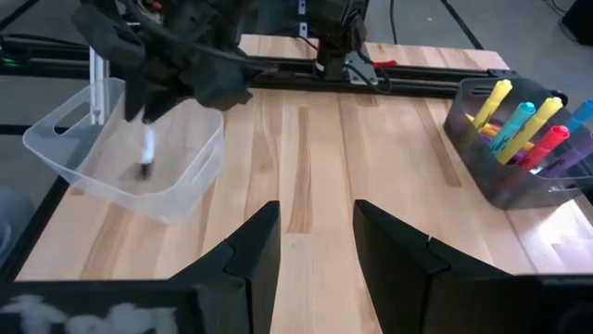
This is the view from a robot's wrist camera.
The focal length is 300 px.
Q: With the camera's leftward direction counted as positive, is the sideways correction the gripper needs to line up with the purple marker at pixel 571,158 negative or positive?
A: negative
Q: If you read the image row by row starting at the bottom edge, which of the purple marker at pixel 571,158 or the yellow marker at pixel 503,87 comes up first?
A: the purple marker
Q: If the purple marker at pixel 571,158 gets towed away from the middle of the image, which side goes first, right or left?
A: right
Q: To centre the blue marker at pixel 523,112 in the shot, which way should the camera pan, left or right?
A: right
